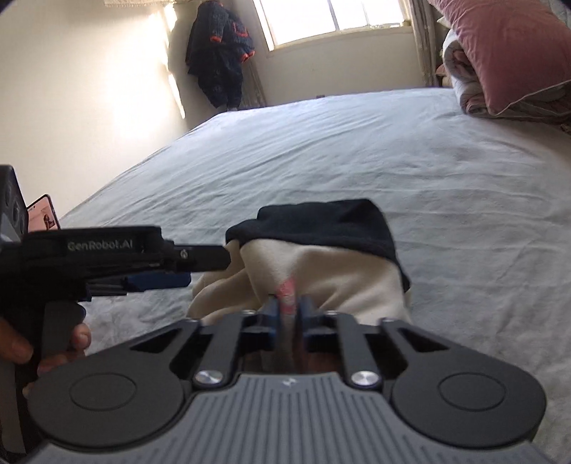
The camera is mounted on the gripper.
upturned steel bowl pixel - Upturned steel bowl not visible.
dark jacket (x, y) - x=221, y=54
